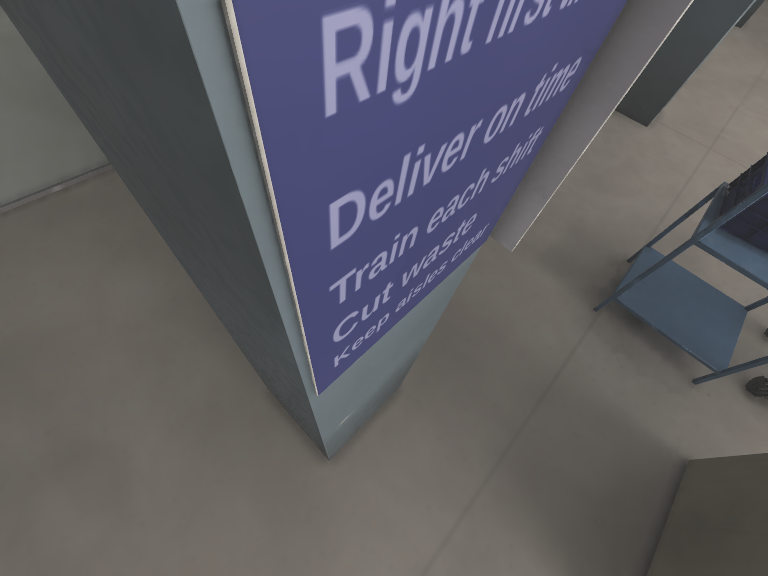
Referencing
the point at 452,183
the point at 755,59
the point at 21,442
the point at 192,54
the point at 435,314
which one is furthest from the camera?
the point at 755,59

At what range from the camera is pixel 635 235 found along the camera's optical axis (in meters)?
2.132

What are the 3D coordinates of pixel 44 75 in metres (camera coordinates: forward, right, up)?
(1.502, -1.514, 0.948)

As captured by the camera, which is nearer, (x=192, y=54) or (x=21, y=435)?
(x=192, y=54)

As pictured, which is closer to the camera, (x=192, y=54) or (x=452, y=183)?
(x=192, y=54)

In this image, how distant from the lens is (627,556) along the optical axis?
1242mm

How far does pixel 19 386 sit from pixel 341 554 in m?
1.380

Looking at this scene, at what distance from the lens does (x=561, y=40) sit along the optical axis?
249mm

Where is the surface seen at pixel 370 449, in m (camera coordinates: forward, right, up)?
(1.329, -0.053, -0.637)

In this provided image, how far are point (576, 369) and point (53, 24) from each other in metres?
1.876

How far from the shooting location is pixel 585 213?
218.5 centimetres

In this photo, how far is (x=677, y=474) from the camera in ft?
4.632

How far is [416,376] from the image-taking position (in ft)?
4.925

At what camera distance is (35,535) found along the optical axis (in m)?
1.088

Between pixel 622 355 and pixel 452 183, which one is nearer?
pixel 452 183

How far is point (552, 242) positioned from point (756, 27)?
5.593 meters

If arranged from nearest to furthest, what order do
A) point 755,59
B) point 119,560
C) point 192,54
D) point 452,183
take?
point 192,54 < point 452,183 < point 119,560 < point 755,59

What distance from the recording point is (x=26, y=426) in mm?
1238

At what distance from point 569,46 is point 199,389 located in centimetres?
154.6

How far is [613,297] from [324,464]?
60.98 inches

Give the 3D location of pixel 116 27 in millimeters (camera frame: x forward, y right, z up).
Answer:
(118, -94, 91)

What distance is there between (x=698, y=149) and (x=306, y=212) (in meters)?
3.819

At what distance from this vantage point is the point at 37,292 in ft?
4.928
